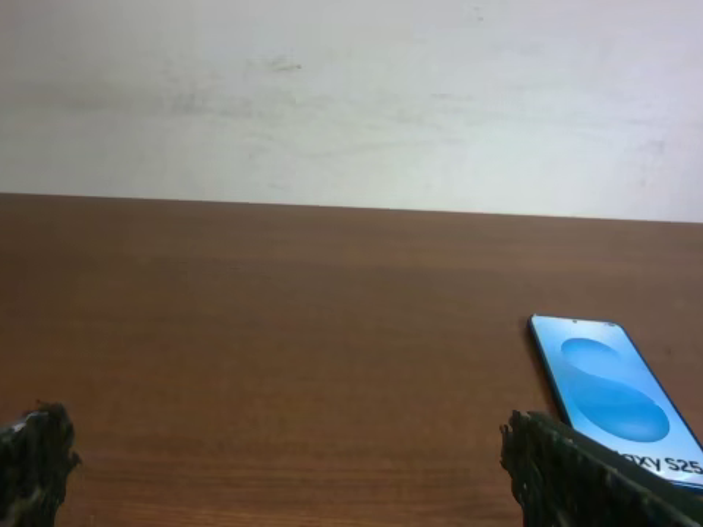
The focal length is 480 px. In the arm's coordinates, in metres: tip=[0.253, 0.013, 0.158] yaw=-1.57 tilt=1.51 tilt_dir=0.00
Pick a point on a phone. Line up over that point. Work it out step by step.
Phone: at (615, 407)
Spot straight below the gripper: below the picture
Offset right in the picture ≈ 0.222 m
Offset up in the picture ≈ 0.167 m
Picture right, in the arm's axes = (cos(yaw), sin(yaw)) = (cos(-1.57), sin(-1.57)) = (0.001, -1.000)
Picture up, in the arm's axes = (-sin(yaw), cos(yaw)) = (1.000, 0.001)
Move = offset right · picture right + offset up · picture up = 0.222 · (0.001, -1.000) + 0.167 · (1.000, 0.001) = (0.167, -0.222) m
New position = tip + move = (0.253, 0.013) + (0.167, -0.222) = (0.420, -0.209) m
Distance to move = √(0.167² + (-0.222)²) = 0.278 m
Lined up to begin with (within 0.02 m)? 0.278 ≥ 0.02, so no
